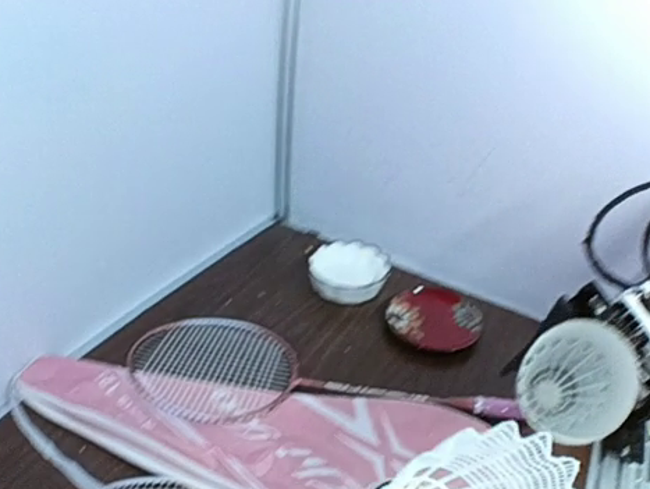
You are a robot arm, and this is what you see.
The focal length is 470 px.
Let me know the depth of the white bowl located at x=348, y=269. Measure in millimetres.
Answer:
825
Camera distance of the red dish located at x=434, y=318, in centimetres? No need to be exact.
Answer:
75
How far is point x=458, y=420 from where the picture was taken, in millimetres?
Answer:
551
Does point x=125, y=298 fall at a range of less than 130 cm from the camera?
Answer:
yes
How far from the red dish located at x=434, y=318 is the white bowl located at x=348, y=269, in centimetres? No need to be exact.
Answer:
18
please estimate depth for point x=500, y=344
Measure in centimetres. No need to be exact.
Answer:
70
